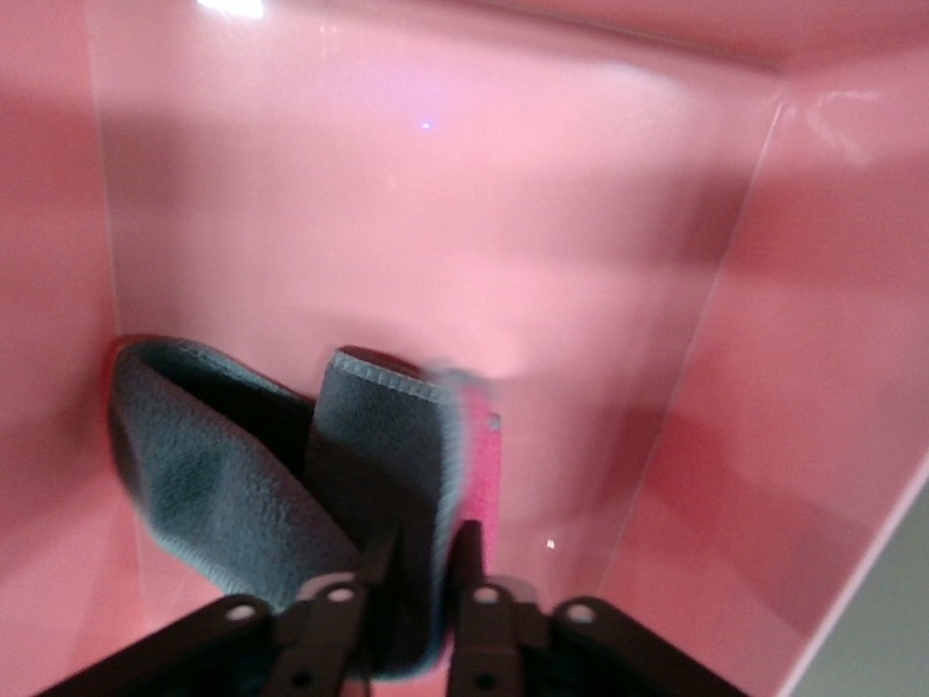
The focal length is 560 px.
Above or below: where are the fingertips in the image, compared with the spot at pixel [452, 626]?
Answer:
Above
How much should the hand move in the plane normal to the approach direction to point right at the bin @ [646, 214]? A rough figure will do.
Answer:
Right by 72 mm; up by 103 mm
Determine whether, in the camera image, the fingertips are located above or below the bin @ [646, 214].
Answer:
Below
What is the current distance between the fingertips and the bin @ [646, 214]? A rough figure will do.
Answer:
Approximately 132 mm
